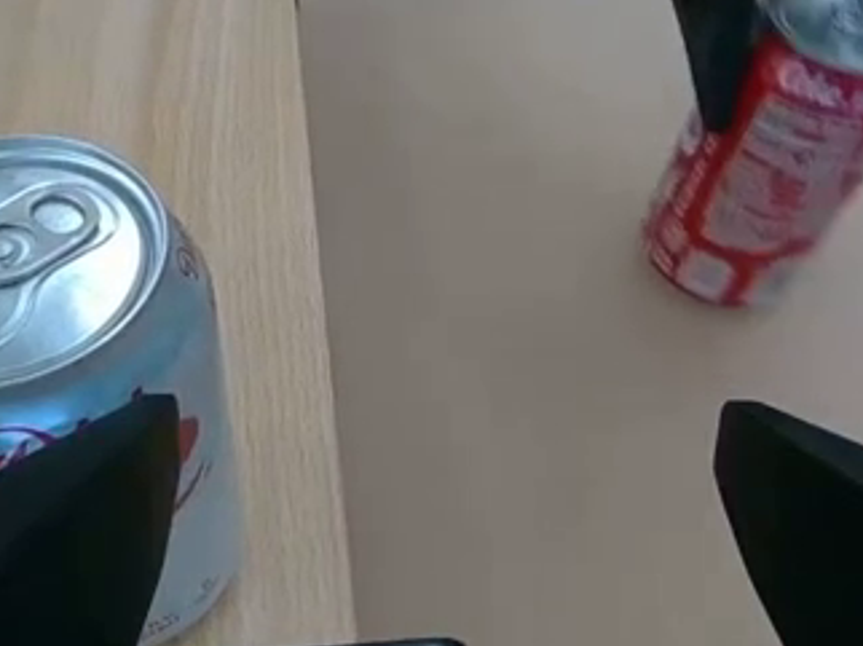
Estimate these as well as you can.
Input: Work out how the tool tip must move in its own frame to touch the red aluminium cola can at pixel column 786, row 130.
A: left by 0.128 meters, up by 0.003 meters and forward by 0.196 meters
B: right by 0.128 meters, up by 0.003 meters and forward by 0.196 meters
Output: B
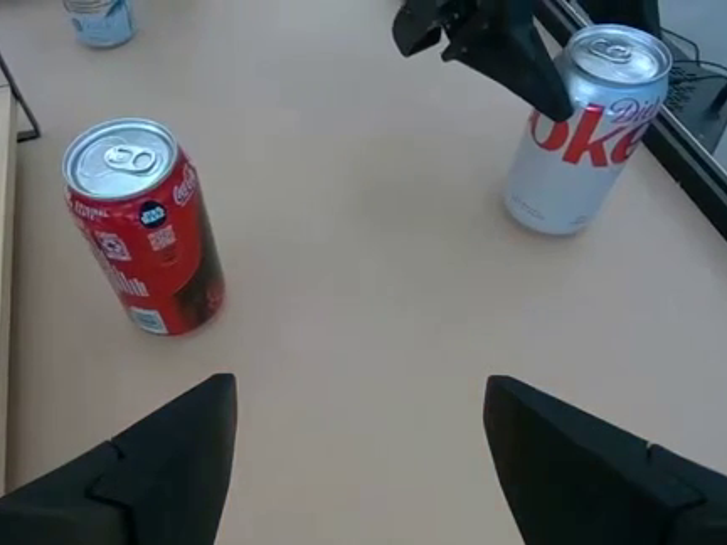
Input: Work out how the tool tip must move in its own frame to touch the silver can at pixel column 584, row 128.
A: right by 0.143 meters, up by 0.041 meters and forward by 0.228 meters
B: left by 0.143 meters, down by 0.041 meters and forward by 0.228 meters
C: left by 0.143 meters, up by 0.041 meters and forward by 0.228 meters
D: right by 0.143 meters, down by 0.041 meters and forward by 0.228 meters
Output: A
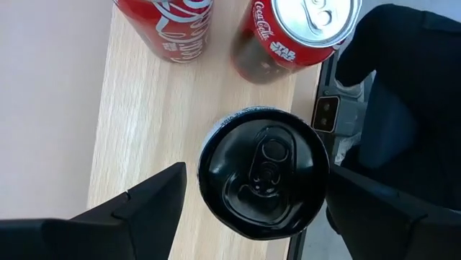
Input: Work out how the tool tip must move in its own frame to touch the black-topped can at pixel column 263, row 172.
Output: right by 0.002 meters, up by 0.008 meters and back by 0.014 meters
